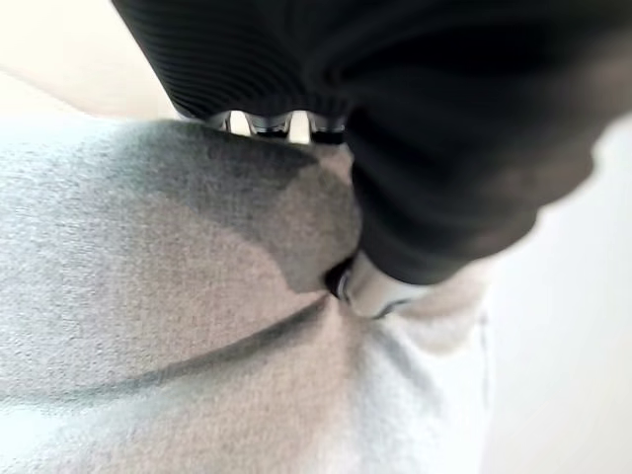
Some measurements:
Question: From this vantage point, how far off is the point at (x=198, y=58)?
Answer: 2.9 inches from the camera.

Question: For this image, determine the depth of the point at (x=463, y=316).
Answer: The depth is 5.3 inches.

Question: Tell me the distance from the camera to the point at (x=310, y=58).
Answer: Roughly 2.3 inches from the viewpoint.

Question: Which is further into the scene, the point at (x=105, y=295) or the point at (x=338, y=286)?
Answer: The point at (x=338, y=286) is deeper.

